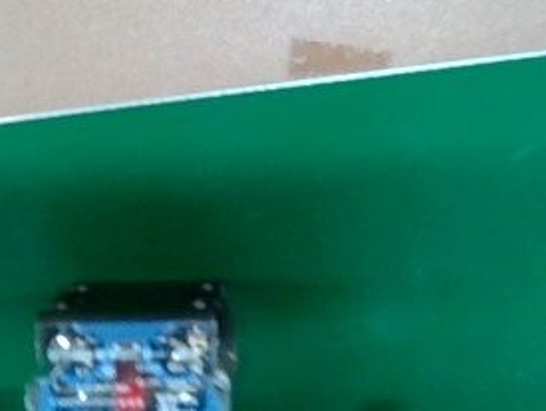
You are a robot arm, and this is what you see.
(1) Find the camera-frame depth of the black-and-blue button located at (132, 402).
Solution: 13.6 centimeters
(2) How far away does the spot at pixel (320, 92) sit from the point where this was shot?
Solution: 15.3 centimeters
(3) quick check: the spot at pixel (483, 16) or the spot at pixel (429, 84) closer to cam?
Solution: the spot at pixel (429, 84)
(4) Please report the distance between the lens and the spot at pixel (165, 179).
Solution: 15.6 centimeters
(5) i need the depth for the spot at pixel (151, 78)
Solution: 22.3 centimeters
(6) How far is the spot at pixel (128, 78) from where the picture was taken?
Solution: 22.3 centimeters
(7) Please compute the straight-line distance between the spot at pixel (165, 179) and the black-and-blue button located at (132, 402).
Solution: 4.5 centimeters
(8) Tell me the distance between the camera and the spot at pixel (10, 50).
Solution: 22.2 centimeters
